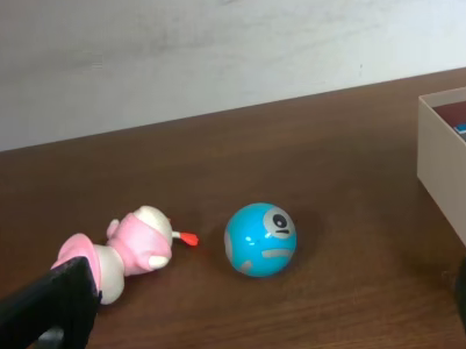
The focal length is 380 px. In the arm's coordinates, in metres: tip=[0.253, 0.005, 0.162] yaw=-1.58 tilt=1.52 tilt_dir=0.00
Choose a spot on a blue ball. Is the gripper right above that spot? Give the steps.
Blue ball: pixel (259, 232)
Going straight down, the gripper lands: below the picture
Offset right in the picture ≈ -0.036 m
Offset up in the picture ≈ 0.152 m
Picture right, in the arm's axes = (cos(yaw), sin(yaw)) = (cos(-1.58), sin(-1.58)) = (-0.009, -1.000)
Picture up, in the arm's axes = (-sin(yaw), cos(yaw)) = (1.000, -0.009)
Move = offset right × picture right + offset up × picture up = -0.036 × (-0.009, -1.000) + 0.152 × (1.000, -0.009) = (0.152, 0.035) m
Target = tip + move = (0.253, 0.005) + (0.152, 0.035) = (0.405, 0.040) m
Distance to move = √(0.152² + 0.035²) = 0.156 m
Lined up (within 0.02 m)? 0.156 ≥ 0.02, so no
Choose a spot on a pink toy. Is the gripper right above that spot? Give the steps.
Pink toy: pixel (135, 253)
Going straight down, the gripper lands: below the picture
Offset right in the picture ≈ -0.149 m
Offset up in the picture ≈ 0.167 m
Picture right, in the arm's axes = (cos(yaw), sin(yaw)) = (cos(-1.58), sin(-1.58)) = (-0.009, -1.000)
Picture up, in the arm's axes = (-sin(yaw), cos(yaw)) = (1.000, -0.009)
Move = offset right × picture right + offset up × picture up = -0.149 × (-0.009, -1.000) + 0.167 × (1.000, -0.009) = (0.168, 0.147) m
Target = tip + move = (0.253, 0.005) + (0.168, 0.147) = (0.421, 0.152) m
Distance to move = √(0.168² + 0.147²) = 0.223 m
Lined up (within 0.02 m)? 0.223 ≥ 0.02, so no
